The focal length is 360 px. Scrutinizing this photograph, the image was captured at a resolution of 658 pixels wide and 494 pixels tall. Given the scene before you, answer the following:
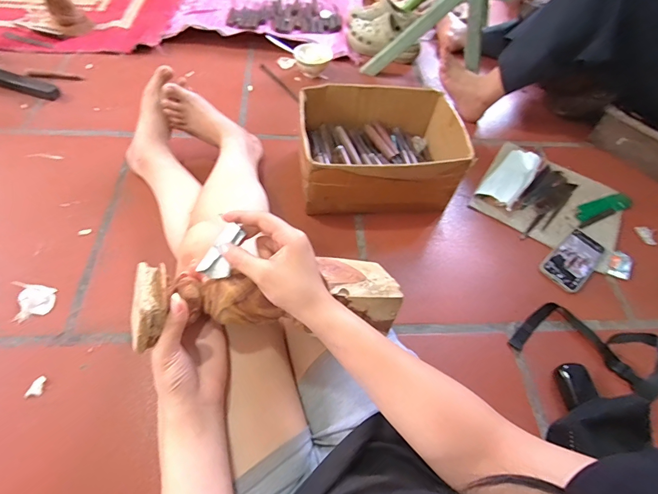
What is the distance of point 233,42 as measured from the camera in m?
1.142

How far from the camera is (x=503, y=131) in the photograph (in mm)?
1044

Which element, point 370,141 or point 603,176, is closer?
point 370,141

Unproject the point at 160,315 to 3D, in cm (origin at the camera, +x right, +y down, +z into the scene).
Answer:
(-15.6, 6.3, 33.7)

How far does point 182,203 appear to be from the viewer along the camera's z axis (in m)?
0.700

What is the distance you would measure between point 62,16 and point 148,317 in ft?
4.185

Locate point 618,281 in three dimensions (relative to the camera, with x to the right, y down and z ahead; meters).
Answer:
(0.615, 0.074, 0.770)

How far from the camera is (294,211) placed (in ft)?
2.587

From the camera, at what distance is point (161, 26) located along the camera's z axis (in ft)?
3.858

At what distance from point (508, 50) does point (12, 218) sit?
1.227 meters

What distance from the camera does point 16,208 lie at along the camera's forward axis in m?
0.753

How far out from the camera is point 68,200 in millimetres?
766

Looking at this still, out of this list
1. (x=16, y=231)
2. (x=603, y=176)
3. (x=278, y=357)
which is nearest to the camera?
(x=278, y=357)

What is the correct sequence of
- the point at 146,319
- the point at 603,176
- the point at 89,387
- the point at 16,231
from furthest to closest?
the point at 603,176, the point at 16,231, the point at 89,387, the point at 146,319

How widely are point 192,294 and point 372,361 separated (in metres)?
0.192

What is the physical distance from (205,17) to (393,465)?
1.387 meters

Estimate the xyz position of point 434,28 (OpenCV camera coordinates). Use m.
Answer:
(0.381, -0.786, 1.303)

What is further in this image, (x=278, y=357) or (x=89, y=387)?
(x=89, y=387)

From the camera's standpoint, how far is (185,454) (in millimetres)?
326

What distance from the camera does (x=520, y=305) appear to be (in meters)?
0.707

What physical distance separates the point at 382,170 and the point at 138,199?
509mm

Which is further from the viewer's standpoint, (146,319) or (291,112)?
(291,112)

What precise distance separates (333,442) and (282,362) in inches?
4.26
